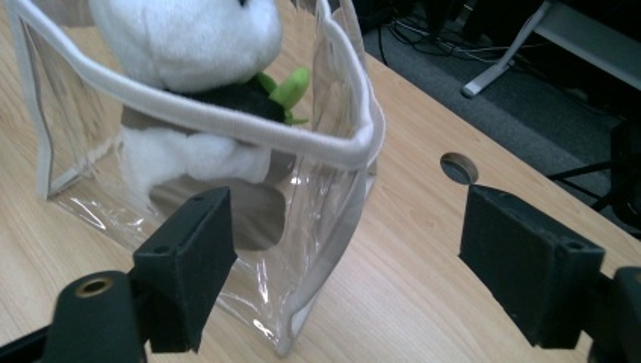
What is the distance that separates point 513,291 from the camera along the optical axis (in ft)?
0.249

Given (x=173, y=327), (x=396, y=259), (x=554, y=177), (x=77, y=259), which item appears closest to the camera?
(x=173, y=327)

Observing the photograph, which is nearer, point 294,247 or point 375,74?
point 294,247

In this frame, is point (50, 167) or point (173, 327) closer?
point (173, 327)

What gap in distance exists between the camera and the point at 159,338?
6.7 centimetres

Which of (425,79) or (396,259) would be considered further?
(425,79)

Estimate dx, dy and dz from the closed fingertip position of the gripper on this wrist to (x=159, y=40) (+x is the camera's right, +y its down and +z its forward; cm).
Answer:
(-9.0, -7.8, 5.4)

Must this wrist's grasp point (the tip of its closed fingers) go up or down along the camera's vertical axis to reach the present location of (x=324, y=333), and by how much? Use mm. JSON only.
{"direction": "down", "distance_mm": 116}

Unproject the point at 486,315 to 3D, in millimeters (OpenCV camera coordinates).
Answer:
(152, 123, 299)

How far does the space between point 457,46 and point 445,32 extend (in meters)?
0.129

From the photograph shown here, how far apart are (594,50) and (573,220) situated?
1.477m

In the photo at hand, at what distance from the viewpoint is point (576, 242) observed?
0.064 metres

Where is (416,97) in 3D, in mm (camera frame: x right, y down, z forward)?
(134, -116, 457)

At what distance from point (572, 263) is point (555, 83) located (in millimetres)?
2135

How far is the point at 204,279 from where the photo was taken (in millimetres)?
76

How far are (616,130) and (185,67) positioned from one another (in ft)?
3.996

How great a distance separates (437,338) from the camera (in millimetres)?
279

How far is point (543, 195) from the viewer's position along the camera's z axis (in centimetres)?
39.8

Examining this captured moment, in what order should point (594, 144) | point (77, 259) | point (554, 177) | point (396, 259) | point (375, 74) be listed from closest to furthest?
point (77, 259) → point (396, 259) → point (375, 74) → point (554, 177) → point (594, 144)

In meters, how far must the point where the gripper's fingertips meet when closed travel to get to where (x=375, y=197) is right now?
0.241

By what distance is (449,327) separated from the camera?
0.287m

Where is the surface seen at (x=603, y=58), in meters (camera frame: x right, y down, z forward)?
(1.208, -0.523, 1.390)

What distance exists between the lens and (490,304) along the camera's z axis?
30.6 centimetres

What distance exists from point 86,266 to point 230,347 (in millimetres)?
130

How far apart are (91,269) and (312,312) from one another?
17.8 cm

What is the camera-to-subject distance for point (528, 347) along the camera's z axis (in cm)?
29.0

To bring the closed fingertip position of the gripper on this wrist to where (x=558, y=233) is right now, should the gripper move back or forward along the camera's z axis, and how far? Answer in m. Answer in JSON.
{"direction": "back", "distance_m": 0.045}
